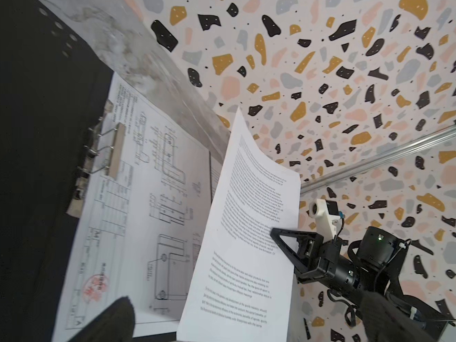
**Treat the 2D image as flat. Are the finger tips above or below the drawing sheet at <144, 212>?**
below

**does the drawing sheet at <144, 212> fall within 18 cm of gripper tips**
no

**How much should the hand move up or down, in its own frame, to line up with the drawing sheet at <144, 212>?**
7.3 cm down

